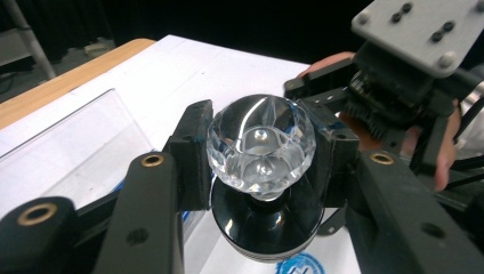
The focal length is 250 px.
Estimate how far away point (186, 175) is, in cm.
8.3
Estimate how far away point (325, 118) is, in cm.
9.5
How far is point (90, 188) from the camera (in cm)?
26.7
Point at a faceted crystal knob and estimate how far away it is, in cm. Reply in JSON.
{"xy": [260, 142], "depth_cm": 9.1}
